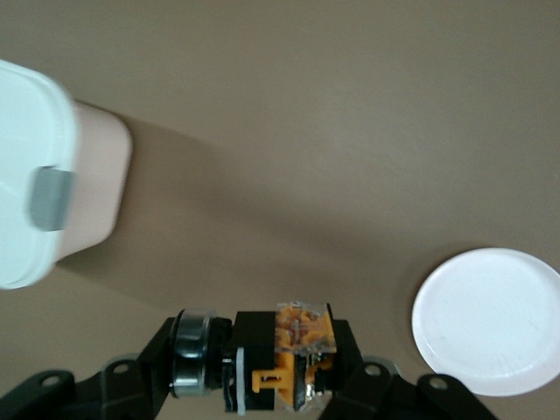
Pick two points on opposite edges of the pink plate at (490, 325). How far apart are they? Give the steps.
Actual size ≈ 18.5 cm
Opposite edges: (485, 248), (485, 395)
Apparent size = 395 − 248 = 147 px
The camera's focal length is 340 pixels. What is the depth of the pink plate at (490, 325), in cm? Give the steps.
Distance = focal length × actual size / apparent size = 340 × 18.5 / 147 = 42.8 cm
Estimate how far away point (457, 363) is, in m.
0.428
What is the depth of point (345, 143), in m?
0.430
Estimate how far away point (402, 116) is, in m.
0.414
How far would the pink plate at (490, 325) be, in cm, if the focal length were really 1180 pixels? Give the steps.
Distance = focal length × actual size / apparent size = 1180 × 18.5 / 147 = 148.5 cm
